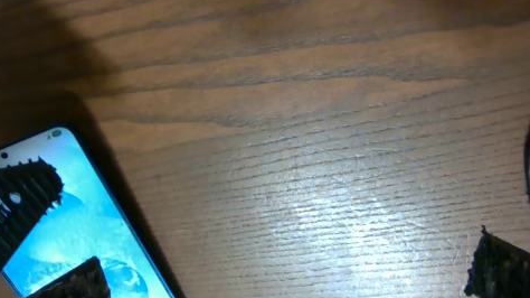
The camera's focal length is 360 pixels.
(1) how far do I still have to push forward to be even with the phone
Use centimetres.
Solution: approx. 9.9 cm
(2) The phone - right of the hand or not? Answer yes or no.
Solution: no
